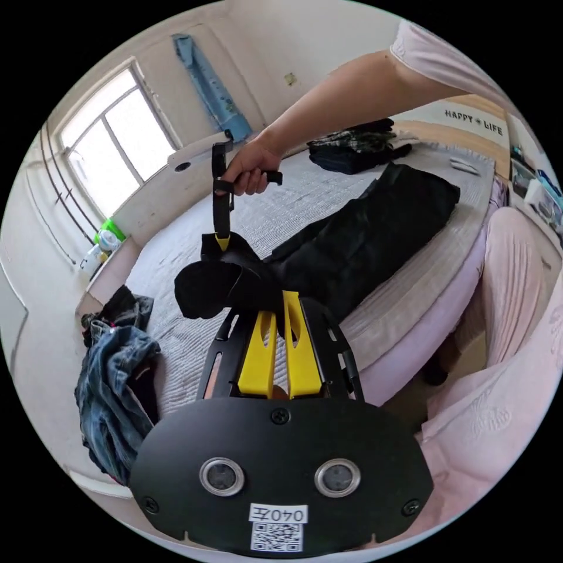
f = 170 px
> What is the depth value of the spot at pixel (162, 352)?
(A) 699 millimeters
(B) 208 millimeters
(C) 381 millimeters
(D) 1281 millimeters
C
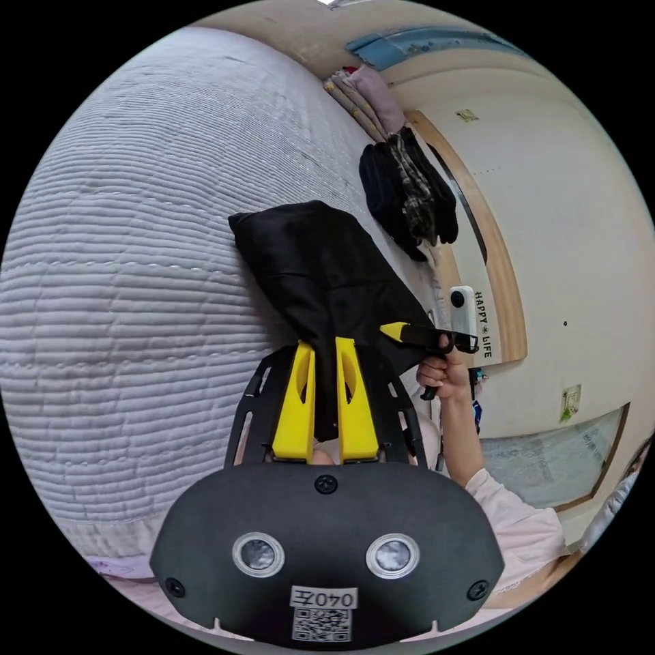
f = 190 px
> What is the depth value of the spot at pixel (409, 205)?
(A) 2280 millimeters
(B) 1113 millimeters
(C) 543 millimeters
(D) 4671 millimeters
C
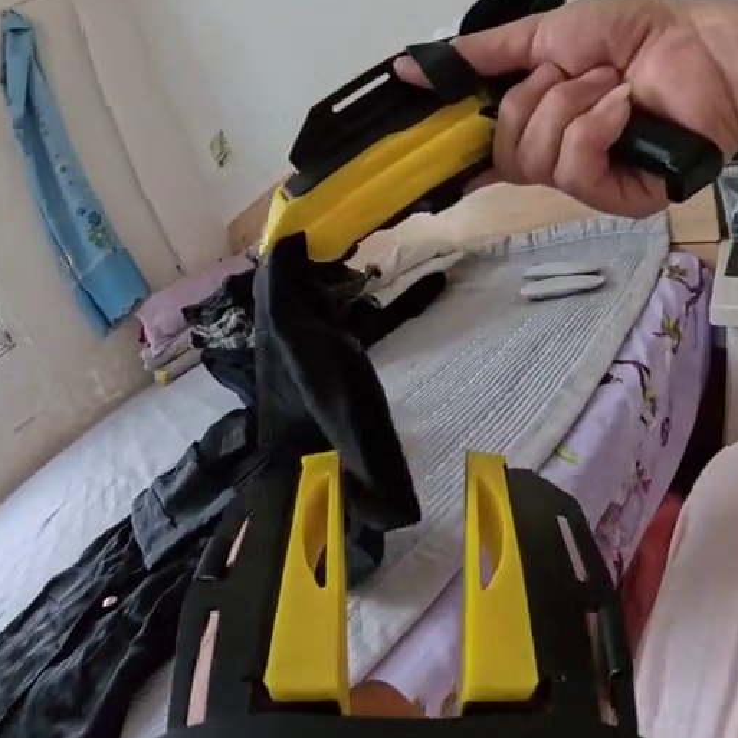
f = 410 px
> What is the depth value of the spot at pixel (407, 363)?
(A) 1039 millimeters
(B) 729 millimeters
B
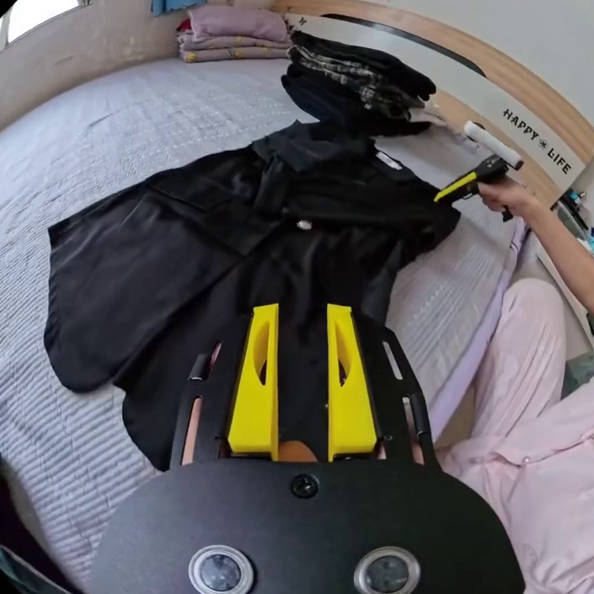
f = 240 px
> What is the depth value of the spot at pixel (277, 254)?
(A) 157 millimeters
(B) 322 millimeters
B
